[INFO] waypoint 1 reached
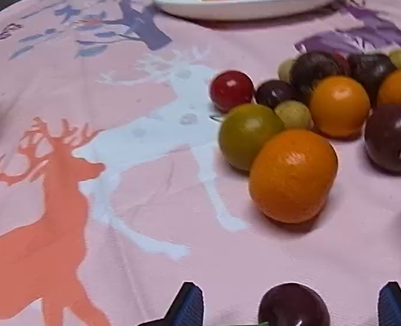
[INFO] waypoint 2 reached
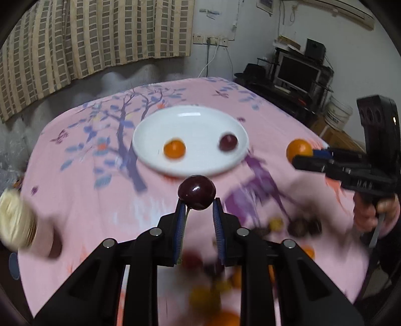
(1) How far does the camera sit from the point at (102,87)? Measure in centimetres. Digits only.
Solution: 76.7
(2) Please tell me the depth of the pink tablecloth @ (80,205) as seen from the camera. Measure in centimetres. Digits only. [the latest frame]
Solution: 21.1
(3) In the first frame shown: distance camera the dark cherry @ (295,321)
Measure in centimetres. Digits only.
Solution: 11.6
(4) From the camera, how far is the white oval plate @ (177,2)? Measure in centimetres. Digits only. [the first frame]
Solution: 35.6
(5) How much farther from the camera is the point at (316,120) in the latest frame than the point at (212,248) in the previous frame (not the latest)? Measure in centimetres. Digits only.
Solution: 83.5
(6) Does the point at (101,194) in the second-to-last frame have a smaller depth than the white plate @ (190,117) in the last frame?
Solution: Yep
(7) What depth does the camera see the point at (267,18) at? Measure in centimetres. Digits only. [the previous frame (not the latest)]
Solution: 36.8
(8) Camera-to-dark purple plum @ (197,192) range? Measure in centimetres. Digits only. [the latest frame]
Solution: 10.7
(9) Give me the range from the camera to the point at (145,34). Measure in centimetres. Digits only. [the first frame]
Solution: 39.0
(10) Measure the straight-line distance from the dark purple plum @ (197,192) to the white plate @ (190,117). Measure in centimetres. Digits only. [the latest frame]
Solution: 33.9
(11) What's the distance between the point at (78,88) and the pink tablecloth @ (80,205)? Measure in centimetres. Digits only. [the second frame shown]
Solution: 89.7
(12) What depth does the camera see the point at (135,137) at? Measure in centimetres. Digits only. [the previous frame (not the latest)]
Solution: 24.7
